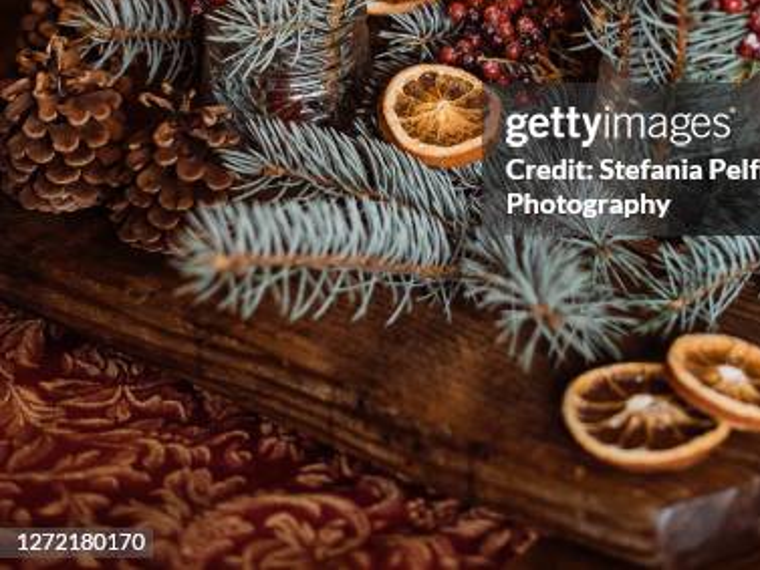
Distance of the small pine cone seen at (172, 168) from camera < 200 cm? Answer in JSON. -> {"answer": true}
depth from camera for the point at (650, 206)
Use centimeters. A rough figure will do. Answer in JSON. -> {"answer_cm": 97}
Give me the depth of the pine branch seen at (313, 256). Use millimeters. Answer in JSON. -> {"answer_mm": 922}
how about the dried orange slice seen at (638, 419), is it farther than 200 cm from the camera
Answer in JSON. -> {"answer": false}
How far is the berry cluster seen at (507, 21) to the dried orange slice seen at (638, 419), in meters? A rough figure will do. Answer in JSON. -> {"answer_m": 0.19}
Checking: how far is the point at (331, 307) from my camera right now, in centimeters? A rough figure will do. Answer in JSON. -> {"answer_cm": 95}
